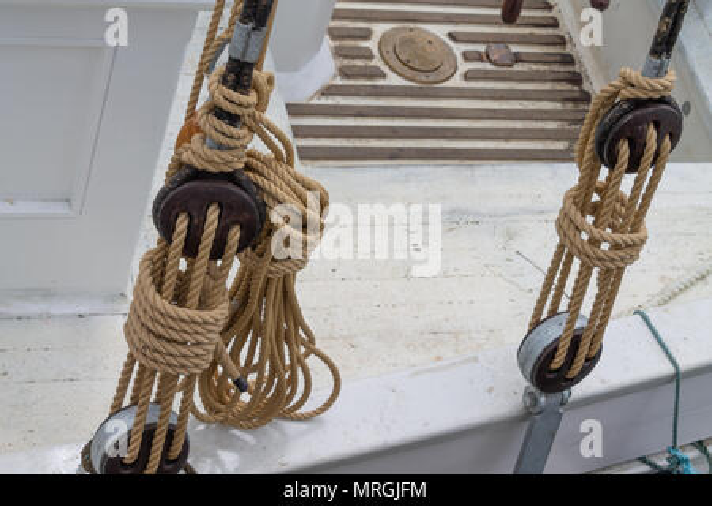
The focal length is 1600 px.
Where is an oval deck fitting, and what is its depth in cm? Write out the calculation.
Location: (418, 56)
Opposite edges: (380, 40), (456, 70)
Apparent size = sqrt((456 - 380)^2 + (70 - 40)^2) = 82 px
Actual size ≈ 16.0 cm
Depth = focal length * actual size / apparent size = 1600 * 16.0 / 82 = 312.2 cm
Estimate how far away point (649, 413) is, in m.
2.00
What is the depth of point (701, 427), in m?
2.10
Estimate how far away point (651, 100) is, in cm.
167.6
